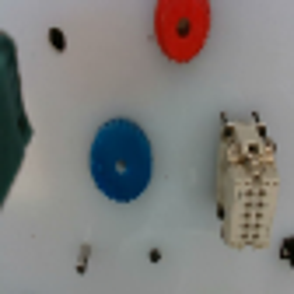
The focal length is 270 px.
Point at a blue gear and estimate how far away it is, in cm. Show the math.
Location: (120, 159)
Opposite edges: (120, 120), (120, 197)
Apparent size = 197 - 120 = 77 px
True size ≈ 9.2 cm
Depth = focal length · true size / apparent size = 270 · 9.2 / 77 = 32.3 cm
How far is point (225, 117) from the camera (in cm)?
29.7
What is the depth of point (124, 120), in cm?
29.5
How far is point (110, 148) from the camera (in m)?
0.30
